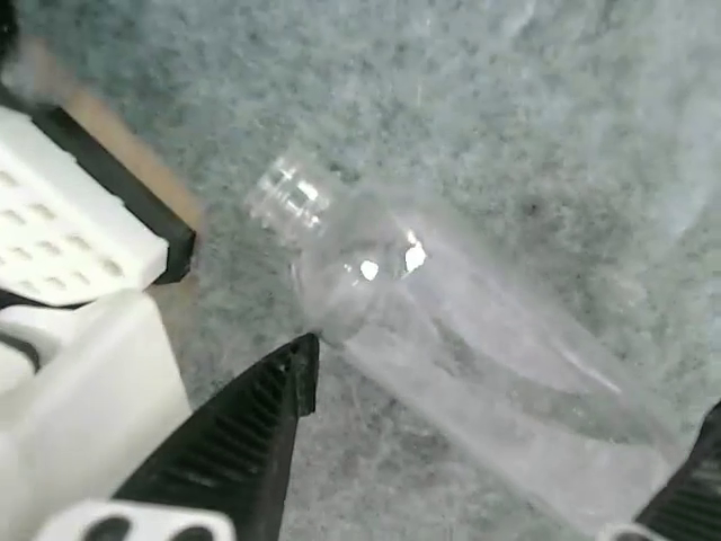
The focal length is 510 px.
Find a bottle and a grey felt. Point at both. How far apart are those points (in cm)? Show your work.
Bottle: at (399, 286), depth ≈ 13.6 cm
Grey felt: at (561, 118), depth ≈ 12.2 cm
Difference across the image ≈ 5.6 cm
Depth difference = 13.6 − 12.2 = 1.4 cm
Total distance = √(difference across the image² + depth difference²) = √(5.6² + 1.4²) = 5.8 cm
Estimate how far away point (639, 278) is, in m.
0.14
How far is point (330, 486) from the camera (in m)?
0.17
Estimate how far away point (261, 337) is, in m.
0.15
